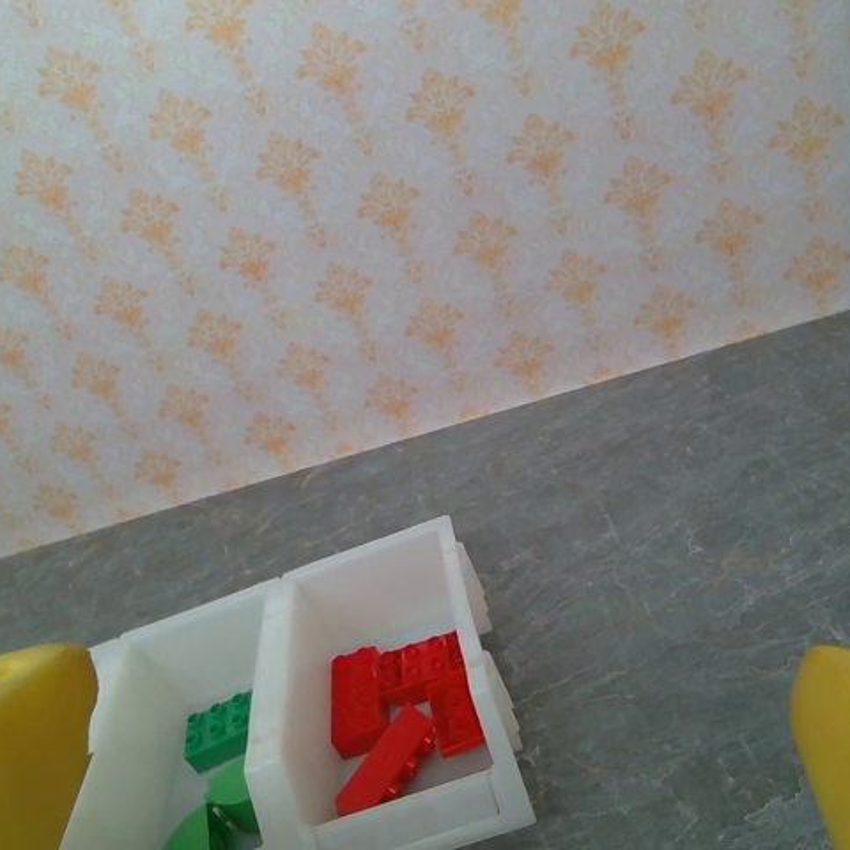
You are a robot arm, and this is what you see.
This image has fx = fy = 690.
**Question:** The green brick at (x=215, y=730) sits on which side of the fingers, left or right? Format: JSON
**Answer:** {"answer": "left"}

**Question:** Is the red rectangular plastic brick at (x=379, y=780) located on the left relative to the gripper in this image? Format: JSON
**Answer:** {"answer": true}

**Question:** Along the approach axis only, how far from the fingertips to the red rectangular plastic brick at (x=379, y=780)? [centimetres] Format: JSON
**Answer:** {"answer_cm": 17.6}

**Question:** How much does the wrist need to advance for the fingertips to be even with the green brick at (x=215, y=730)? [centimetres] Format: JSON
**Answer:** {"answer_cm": 24.4}

